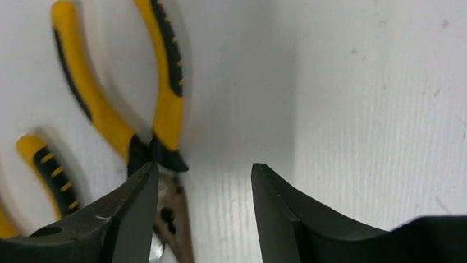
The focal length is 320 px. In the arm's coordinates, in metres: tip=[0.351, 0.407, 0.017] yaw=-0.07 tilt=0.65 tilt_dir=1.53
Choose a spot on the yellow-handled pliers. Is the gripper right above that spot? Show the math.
Yellow-handled pliers: at (172, 222)
Where the gripper would land: (205, 156)
Gap right in the picture: about -0.018 m
Gap up in the picture: about -0.035 m
Picture right, in the arm's axes = (cos(yaw), sin(yaw)) = (cos(-0.07), sin(-0.07)) = (0.998, -0.070)
Picture up, in the arm's axes = (-sin(yaw), cos(yaw)) = (0.070, 0.998)
Move = gap right * picture right + gap up * picture up = -0.018 * (0.998, -0.070) + (-0.035) * (0.070, 0.998) = (-0.020, -0.034) m
Goal = tip + move = (0.351, 0.407) + (-0.020, -0.034) = (0.331, 0.373) m
Distance to move = sqrt((-0.020)^2 + (-0.034)^2) = 0.039 m
Lined up (within 0.02 m)? 0.039 >= 0.02, so no
